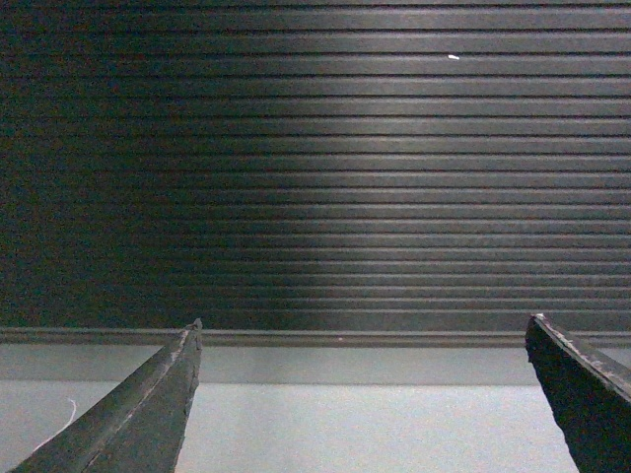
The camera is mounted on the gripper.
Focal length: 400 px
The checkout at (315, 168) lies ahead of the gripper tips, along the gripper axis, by 38.7 cm.
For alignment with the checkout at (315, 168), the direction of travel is left.
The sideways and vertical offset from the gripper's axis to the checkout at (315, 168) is 2.4 cm to the left and 9.1 cm down.
